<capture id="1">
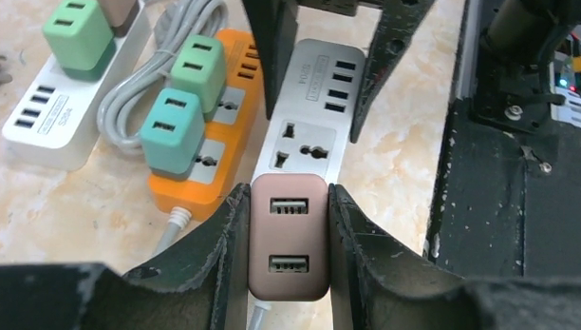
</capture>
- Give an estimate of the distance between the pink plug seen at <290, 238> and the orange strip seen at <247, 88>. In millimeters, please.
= 201
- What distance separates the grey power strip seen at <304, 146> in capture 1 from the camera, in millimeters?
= 249
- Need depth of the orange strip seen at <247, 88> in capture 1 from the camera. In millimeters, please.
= 311
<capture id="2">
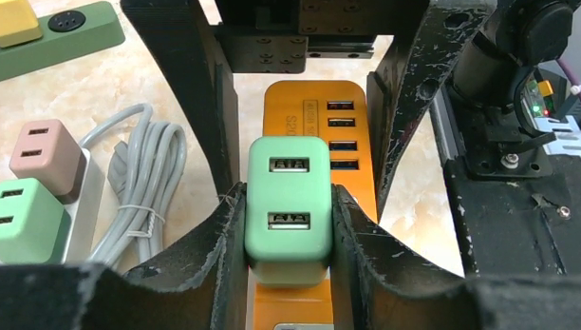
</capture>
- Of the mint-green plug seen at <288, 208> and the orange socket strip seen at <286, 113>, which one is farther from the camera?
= orange socket strip
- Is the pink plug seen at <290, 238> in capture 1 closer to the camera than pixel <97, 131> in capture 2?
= yes
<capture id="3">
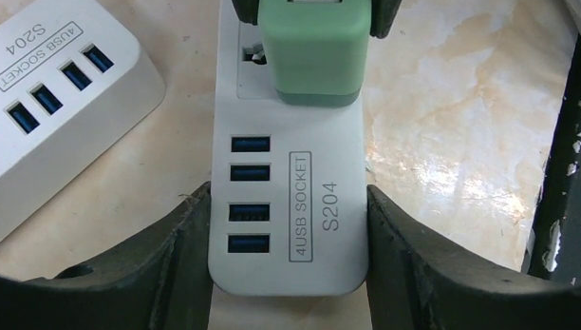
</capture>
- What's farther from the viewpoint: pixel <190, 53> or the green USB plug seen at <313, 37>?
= pixel <190, 53>
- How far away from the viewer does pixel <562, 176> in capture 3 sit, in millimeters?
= 155
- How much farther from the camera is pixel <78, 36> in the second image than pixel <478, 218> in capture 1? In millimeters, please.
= 98
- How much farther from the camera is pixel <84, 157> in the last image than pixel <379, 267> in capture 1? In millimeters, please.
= 77
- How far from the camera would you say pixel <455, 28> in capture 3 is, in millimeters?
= 172
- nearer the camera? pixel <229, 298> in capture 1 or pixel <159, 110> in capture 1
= pixel <229, 298> in capture 1
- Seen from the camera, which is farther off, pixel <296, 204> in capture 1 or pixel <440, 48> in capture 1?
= pixel <440, 48> in capture 1
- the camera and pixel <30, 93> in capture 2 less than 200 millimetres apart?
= no
